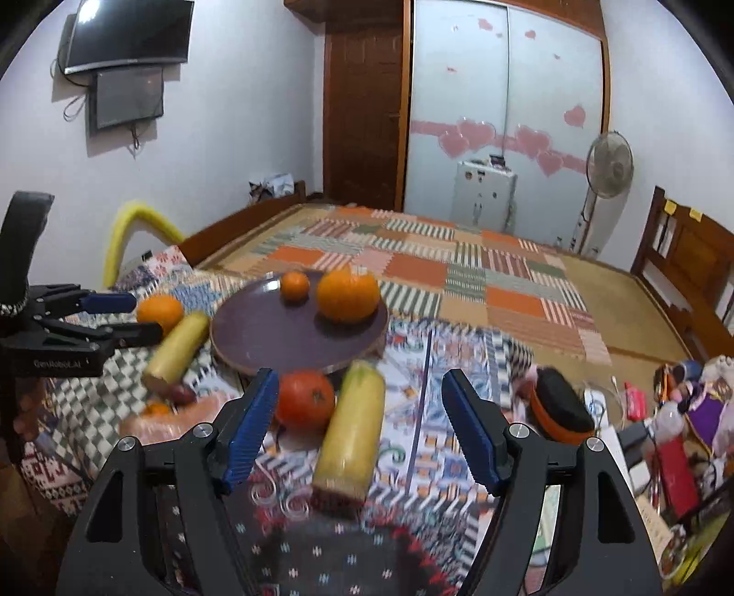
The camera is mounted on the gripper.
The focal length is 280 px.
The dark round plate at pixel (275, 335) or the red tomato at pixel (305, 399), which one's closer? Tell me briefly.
Going with the red tomato.
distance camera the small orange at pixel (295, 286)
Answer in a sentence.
I'd estimate 33.1 cm.
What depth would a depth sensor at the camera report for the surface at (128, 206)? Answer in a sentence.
I'd estimate 95.2 cm.
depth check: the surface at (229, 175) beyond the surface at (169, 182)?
Yes.
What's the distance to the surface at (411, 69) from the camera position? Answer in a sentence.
It's roughly 146.4 cm from the lens.
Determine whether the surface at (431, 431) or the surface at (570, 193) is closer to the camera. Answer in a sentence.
I'd say the surface at (431, 431).
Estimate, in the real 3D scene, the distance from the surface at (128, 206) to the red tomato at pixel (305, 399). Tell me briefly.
Somewhere around 140.7 cm.
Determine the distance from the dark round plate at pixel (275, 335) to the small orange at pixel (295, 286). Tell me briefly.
Best guess: 6.7 cm.
